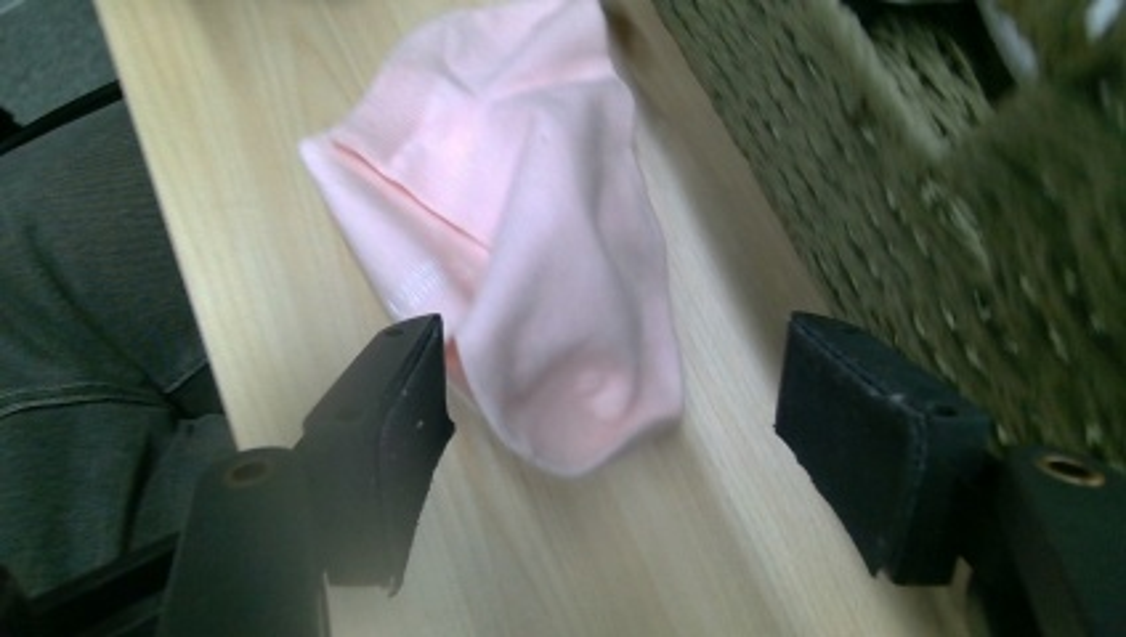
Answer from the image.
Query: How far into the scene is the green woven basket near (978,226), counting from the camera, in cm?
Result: The green woven basket near (978,226) appears at a camera distance of 10.5cm.
